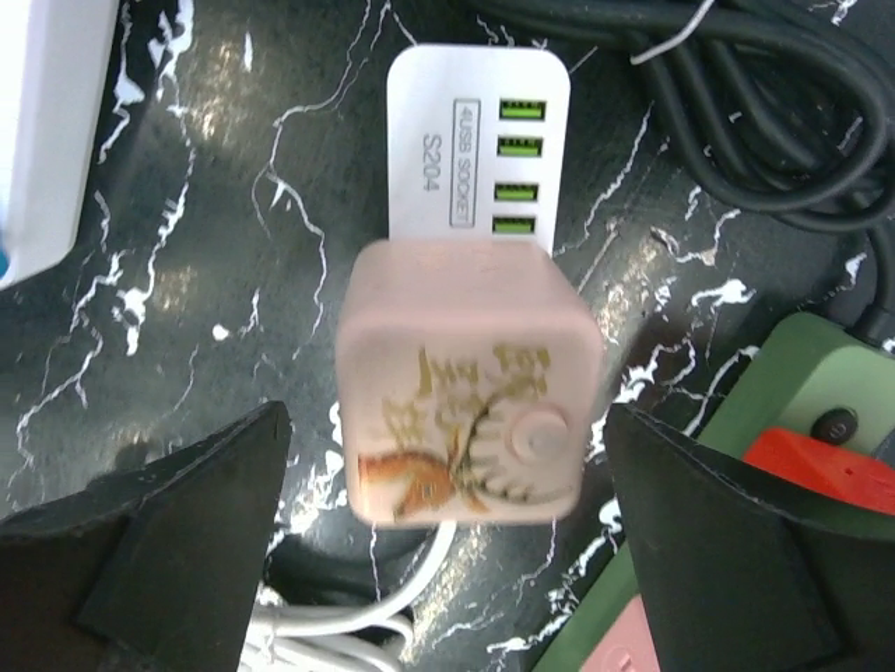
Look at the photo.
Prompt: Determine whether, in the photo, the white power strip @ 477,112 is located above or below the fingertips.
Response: The white power strip @ 477,112 appears above the fingertips in the photo.

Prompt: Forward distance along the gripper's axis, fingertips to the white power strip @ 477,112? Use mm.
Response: Approx. 59 millimeters.

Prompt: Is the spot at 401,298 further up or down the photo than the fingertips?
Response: In the photo, the spot at 401,298 appears further up.

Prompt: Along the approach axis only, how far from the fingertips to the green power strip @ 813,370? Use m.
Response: Roughly 0.033 meters.

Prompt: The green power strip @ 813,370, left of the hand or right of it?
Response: From what I can see, right.

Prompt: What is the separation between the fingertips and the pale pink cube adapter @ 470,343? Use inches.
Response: approx 1.7 inches

